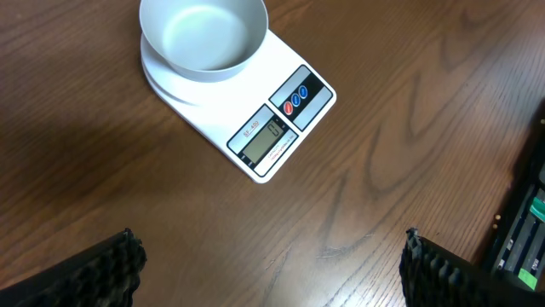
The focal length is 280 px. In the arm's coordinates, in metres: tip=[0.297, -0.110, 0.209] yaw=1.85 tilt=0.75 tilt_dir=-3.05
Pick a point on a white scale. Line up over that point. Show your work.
White scale: pixel (254, 112)
Going straight down, the gripper lands at: (240, 237)
Error right in the picture ~ 0.009 m
Error up in the picture ~ 0.137 m
Picture right, in the arm's axes = (cos(yaw), sin(yaw)) = (cos(1.85), sin(1.85)) = (-0.276, 0.961)
Picture up, in the arm's axes = (-sin(yaw), cos(yaw)) = (-0.961, -0.276)
Move = error right * picture right + error up * picture up = 0.009 * (-0.276, 0.961) + 0.137 * (-0.961, -0.276) = (-0.134, -0.029) m
New position = tip + move = (0.297, -0.110) + (-0.134, -0.029) = (0.163, -0.139) m
Length of the move = sqrt((-0.134)**2 + (-0.029)**2) = 0.137 m
Lined up to begin with (within 0.02 m)? 0.137 >= 0.02, so no
